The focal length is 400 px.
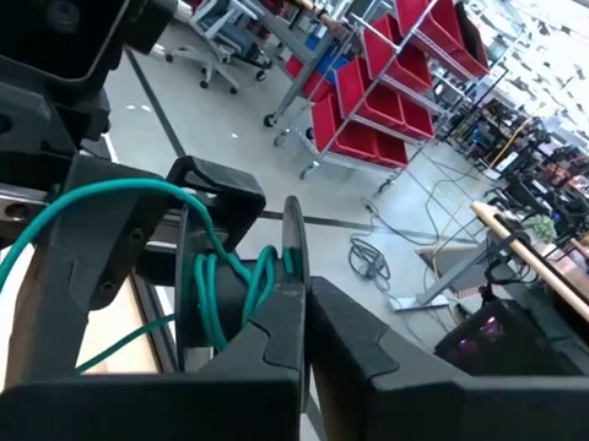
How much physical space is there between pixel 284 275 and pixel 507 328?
227.0 cm

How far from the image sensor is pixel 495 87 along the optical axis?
524.3 cm

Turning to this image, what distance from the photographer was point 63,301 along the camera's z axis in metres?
0.091

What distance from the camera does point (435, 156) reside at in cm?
578.0

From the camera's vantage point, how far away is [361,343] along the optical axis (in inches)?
2.69

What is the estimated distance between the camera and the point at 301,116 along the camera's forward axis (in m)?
3.445

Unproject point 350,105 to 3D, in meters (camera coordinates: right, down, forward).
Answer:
(0.394, -0.823, 2.874)

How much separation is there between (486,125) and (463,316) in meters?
3.586

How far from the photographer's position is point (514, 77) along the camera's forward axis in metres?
5.050

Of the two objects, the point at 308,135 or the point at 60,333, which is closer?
the point at 60,333

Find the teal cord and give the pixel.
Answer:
[269,259]

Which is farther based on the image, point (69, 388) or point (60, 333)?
point (60, 333)

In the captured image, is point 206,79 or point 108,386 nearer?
point 108,386

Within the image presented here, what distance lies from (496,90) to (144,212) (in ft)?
19.675

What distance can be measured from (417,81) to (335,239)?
1353mm

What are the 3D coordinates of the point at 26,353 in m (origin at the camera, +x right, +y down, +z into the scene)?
(-0.060, 0.030, 0.084)

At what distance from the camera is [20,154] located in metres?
0.108

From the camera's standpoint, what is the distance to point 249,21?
335.1 centimetres
